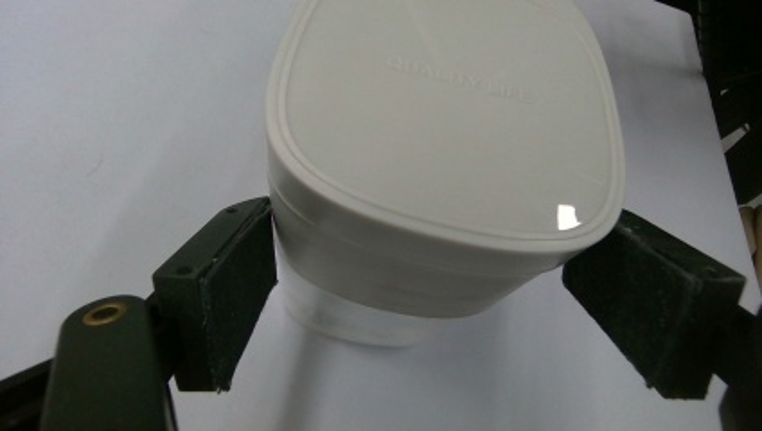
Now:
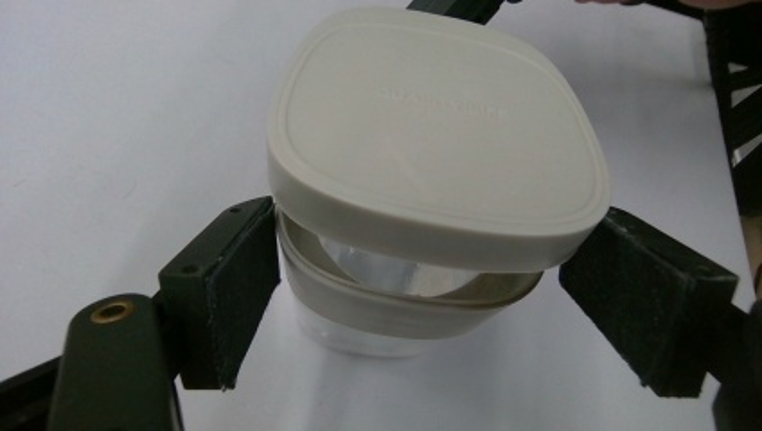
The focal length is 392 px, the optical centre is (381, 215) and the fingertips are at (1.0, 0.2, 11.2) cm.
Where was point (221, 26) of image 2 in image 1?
out of view
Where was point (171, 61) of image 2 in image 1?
[143, 29]
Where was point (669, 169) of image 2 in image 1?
[667, 157]
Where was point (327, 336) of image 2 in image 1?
[315, 315]
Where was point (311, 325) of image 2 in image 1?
[299, 306]
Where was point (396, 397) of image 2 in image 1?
[390, 390]
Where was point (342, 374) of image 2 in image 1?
[331, 363]
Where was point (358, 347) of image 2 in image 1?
[349, 333]
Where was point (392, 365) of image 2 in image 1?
[386, 356]
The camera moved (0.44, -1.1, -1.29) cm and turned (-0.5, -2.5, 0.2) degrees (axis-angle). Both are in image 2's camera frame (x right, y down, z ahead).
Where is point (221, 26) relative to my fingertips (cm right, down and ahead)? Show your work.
Match in image 1: out of view, so can't triangulate
Depth by eye ~ 26.2 cm
Right of the camera ~ -10.8 cm
Down from the camera ~ -12.8 cm
Offset = (right, down, depth) - fingertips = (-10.8, -12.8, 26.2) - (1.0, 0.2, 11.2) = (-11.8, -13.0, 15.0) cm
Is that point where the fingertips would close? no
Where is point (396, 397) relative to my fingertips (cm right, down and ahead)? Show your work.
Match in image 1: (390, 390)
Lens distortion: small
Without the rotation = (390, 390) rotated by (0.5, 2.5, -0.2) degrees = (408, 386)
Shift in x = 408 - 396 = 12 px
Pixels from centre = 408 - 381 = 27 px
Depth = (focal length * move right - pixels from centre * move ahead) / shift = (392 * 0.44 - 27 * (-1.29)) / 12 = (172.48 - (-34.83)) / 12 = 207.31 / 12 = 17.3 cm
Right of the camera = (x - centre x) * depth / focal length = (396 - 381) * 17.3 / 392 = 0.7 cm
Down from the camera = (y - centre y) * depth / focal length = (397 - 215) * 17.3 / 392 = 8.0 cm
Offset = (right, down, depth) - fingertips = (0.7, 8.0, 17.3) - (1.0, 0.2, 11.2) = (-0.3, 7.8, 6.1) cm
Is that point where the fingertips would close? no
